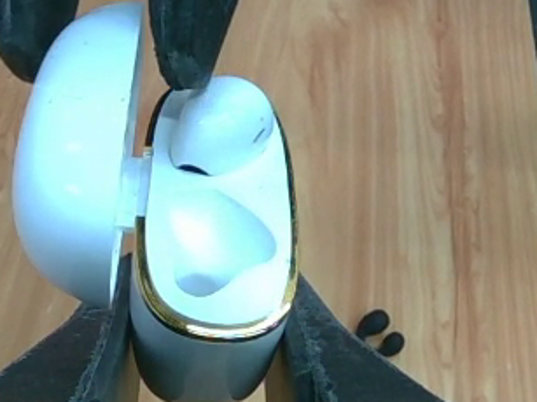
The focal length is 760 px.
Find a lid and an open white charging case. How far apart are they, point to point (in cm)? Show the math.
Lid: at (72, 154), depth ~ 9.2 cm
Open white charging case: at (214, 285), depth ~ 10.0 cm
Difference in the image plane ~ 2.4 cm
Depth difference = 10.0 - 9.2 = 0.8 cm
Total distance = sqrt(difference in the image plane**2 + depth difference**2) = sqrt(2.4**2 + 0.8**2) = 2.5 cm
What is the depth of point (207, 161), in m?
0.110
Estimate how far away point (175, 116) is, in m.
0.115
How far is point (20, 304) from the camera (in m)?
0.429
